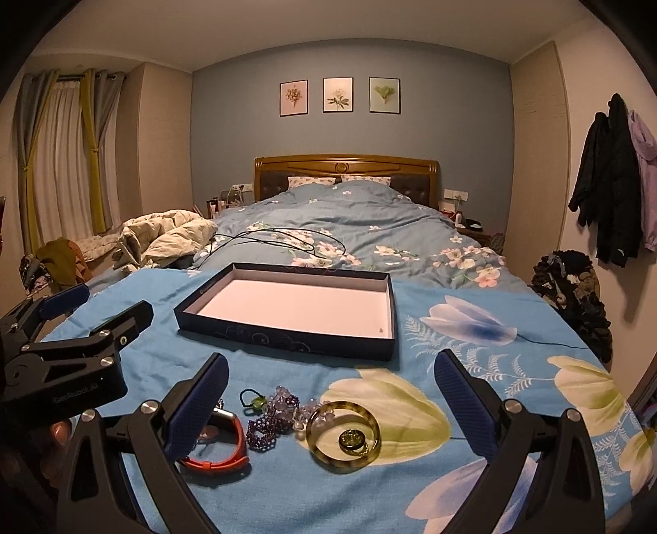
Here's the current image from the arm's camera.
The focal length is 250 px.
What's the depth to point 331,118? 2080mm
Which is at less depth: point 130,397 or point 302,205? point 130,397
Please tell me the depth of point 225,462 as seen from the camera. 146mm
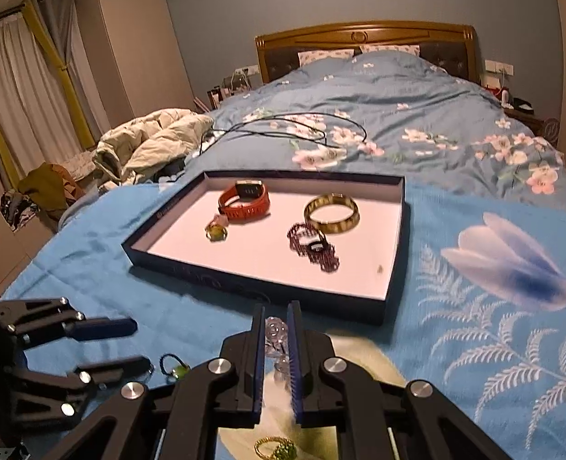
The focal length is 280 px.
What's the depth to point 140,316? 247mm
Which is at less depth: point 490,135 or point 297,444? point 297,444
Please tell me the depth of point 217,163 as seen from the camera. 657mm
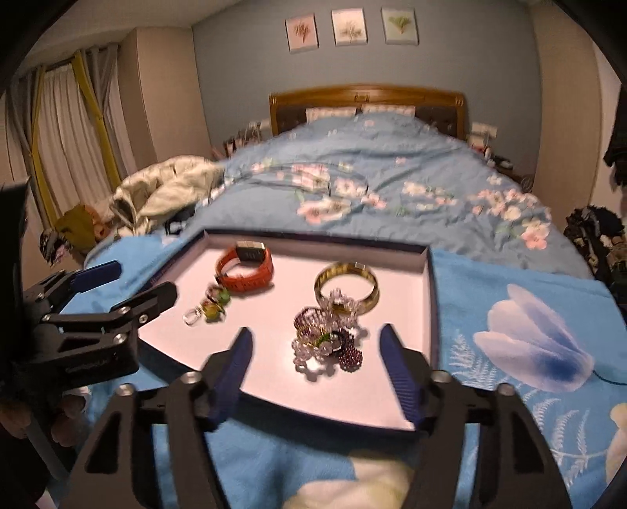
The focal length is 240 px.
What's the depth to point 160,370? 176mm
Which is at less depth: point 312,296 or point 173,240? point 312,296
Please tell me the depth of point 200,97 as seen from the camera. 2075mm
